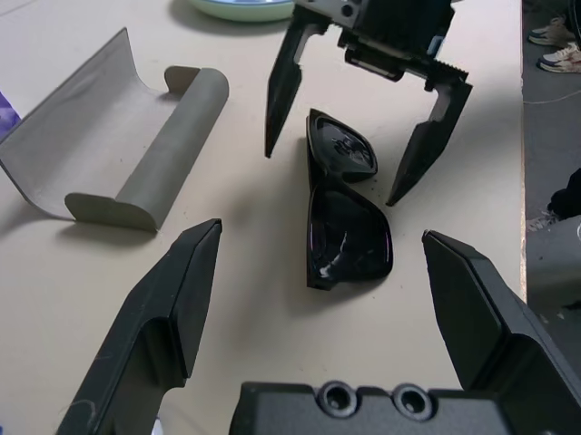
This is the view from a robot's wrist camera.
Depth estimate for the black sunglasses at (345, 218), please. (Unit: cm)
21.0 cm
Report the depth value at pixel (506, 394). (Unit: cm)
8.2 cm
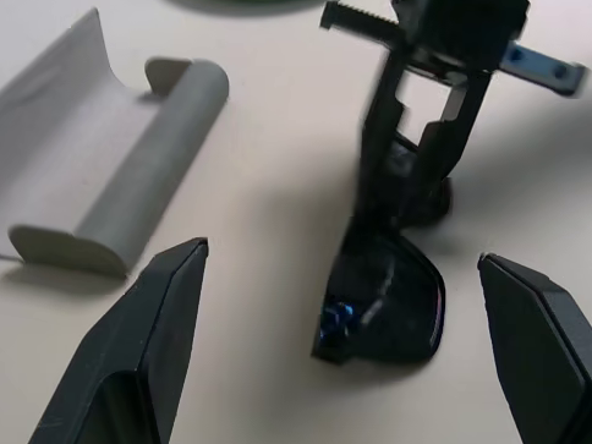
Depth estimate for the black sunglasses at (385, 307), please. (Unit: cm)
20.0 cm
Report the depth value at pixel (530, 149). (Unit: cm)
28.2 cm
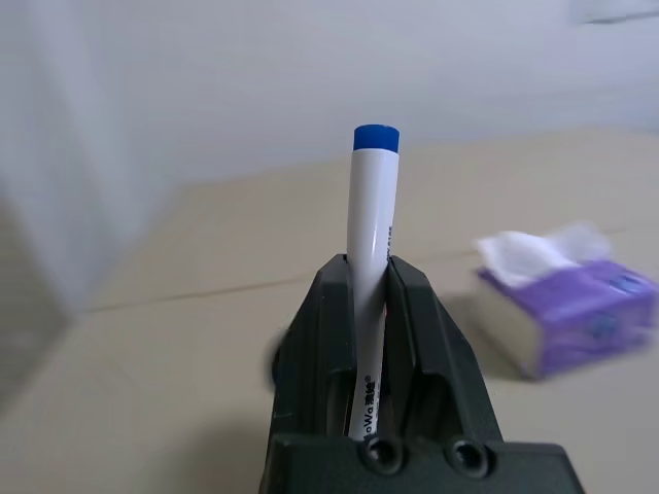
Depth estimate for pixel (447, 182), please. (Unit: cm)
75.0 cm
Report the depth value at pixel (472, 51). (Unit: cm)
90.5 cm
